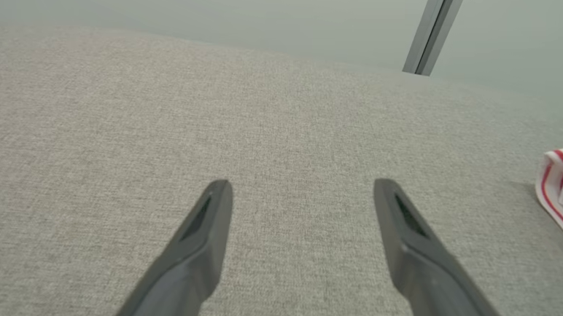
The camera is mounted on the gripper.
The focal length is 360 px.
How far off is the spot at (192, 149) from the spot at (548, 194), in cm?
Approx. 24.7 cm
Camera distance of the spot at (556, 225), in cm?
Approx. 22.8 cm
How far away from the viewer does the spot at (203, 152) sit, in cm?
Approx. 24.6 cm
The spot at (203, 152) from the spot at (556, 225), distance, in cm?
Approx. 24.0 cm
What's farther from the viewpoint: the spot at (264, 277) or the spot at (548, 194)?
The spot at (548, 194)
